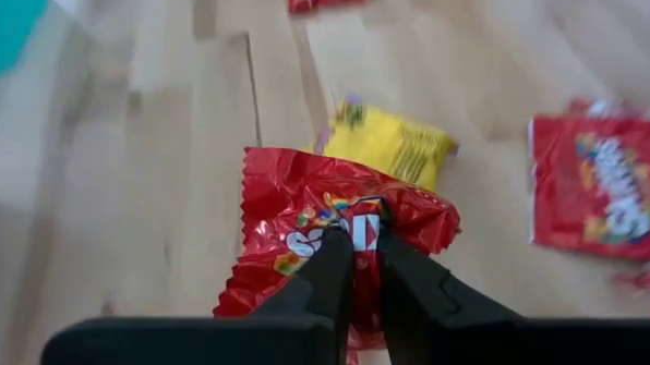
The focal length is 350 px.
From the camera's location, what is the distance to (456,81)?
233 millimetres

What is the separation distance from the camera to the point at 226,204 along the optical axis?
0.196 metres

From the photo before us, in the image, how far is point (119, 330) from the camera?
36mm

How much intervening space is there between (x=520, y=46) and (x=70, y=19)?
359mm

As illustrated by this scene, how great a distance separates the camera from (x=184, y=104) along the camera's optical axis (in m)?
0.237

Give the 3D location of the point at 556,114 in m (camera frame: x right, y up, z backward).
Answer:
(0.142, 0.042, -0.213)

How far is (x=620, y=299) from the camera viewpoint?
15.7 centimetres

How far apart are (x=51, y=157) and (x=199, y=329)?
0.246 metres

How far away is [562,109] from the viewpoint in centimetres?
21.5

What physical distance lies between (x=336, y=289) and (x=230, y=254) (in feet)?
0.409

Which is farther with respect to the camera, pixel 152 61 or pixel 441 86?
pixel 152 61

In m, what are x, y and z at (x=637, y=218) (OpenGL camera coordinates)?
(0.147, -0.017, -0.162)

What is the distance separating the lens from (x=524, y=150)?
0.661 feet

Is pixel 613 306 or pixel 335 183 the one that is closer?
pixel 335 183

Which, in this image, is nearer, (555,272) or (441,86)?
(555,272)

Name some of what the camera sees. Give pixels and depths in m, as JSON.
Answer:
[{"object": "yellow packet", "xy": [387, 146], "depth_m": 0.181}]

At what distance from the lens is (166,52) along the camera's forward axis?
266 mm

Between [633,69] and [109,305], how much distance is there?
342mm
